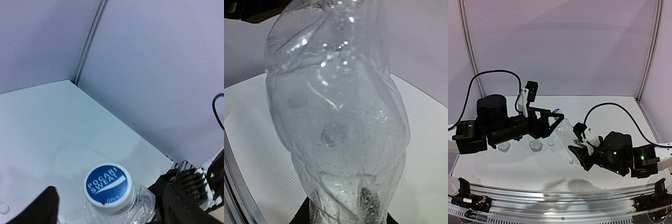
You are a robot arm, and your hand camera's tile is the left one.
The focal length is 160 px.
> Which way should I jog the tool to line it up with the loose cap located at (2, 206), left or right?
left
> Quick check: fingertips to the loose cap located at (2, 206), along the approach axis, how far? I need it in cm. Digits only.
9.0
